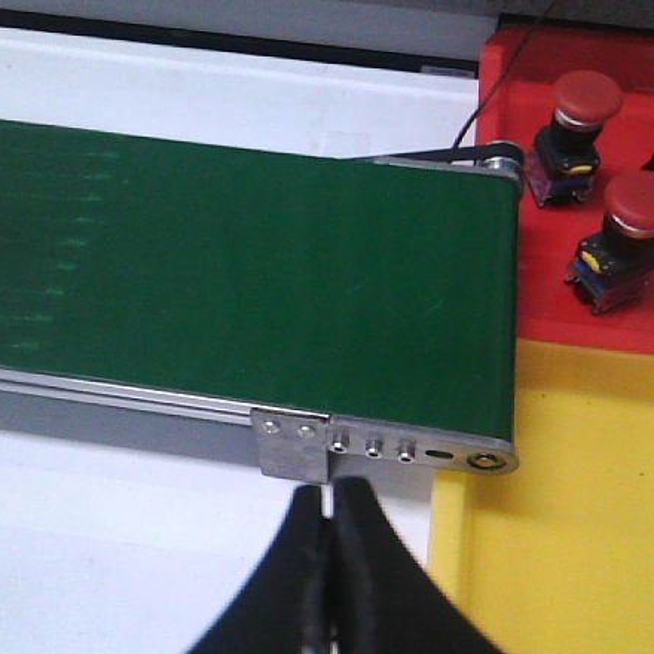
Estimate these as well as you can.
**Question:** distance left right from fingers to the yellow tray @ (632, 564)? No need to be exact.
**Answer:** 5 in to the right

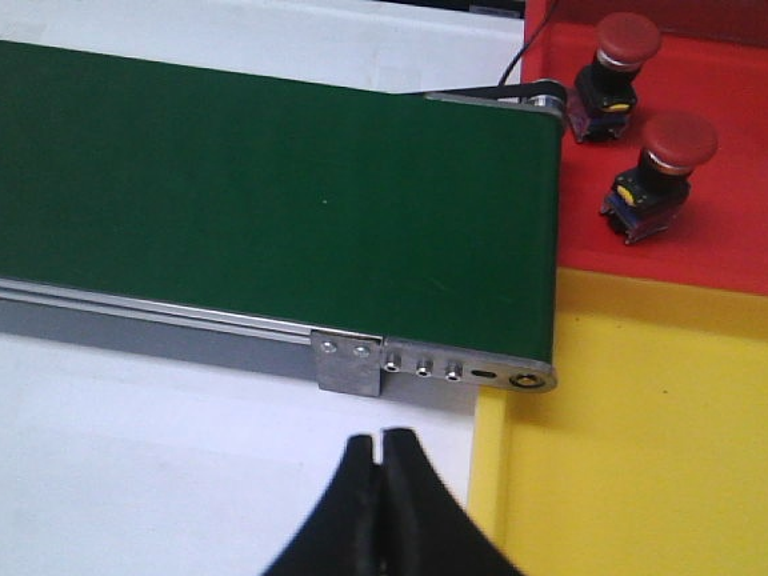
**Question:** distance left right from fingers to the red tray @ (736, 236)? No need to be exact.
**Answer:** 9 in to the right

